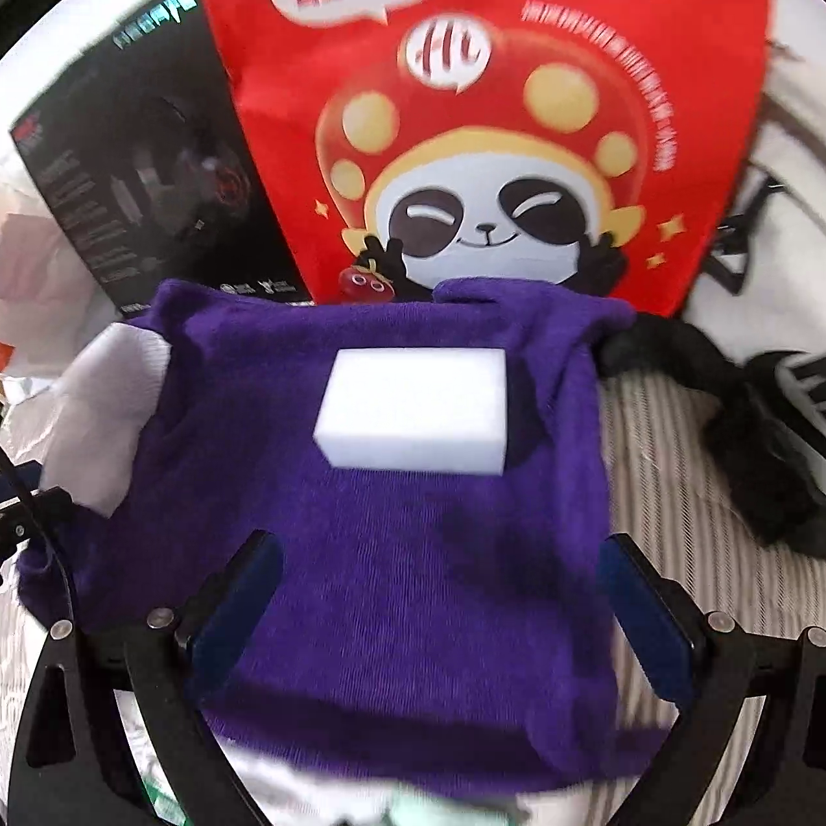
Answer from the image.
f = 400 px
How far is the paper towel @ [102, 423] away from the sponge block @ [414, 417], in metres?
0.191 metres

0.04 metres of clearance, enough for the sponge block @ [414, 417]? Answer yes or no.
no

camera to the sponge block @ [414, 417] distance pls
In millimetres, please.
164 millimetres

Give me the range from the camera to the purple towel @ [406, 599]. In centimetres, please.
15.8 centimetres

